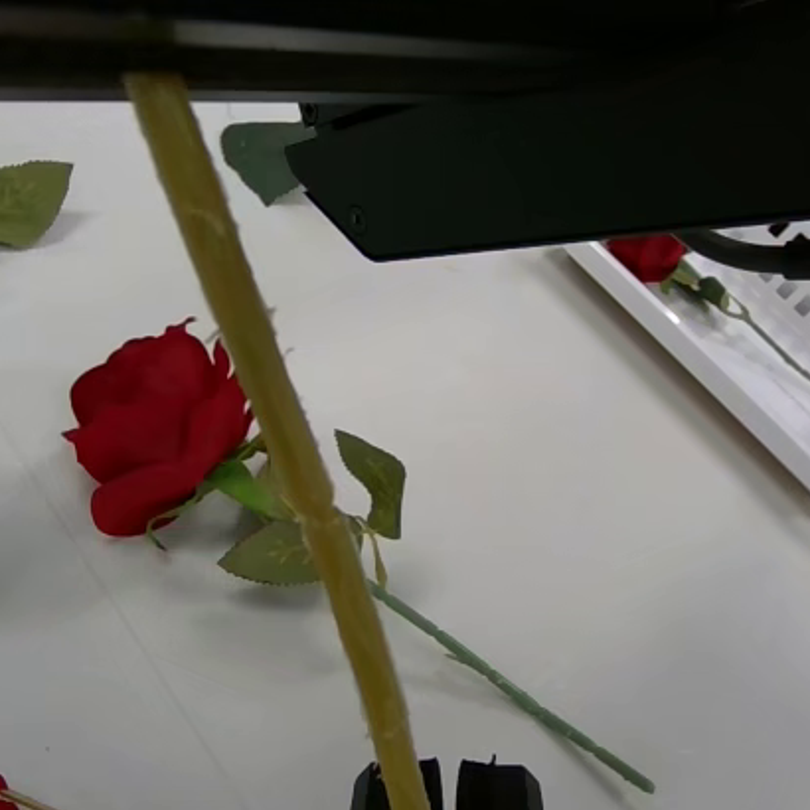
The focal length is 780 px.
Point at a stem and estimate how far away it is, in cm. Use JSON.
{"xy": [411, 617], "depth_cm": 35.7}
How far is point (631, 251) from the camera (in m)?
0.655
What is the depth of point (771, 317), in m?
0.774
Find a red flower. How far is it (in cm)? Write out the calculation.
Location: (149, 427)
Edge pixels: (107, 364), (197, 487)
Size in pixels = √((197 − 107)² + (487 − 364)²) = 152 px
Real size ≈ 6.0 cm
Depth = focal length × real size / size in pixels = 780 × 6.0 / 152 = 30.8 cm
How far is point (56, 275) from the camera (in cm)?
39.9
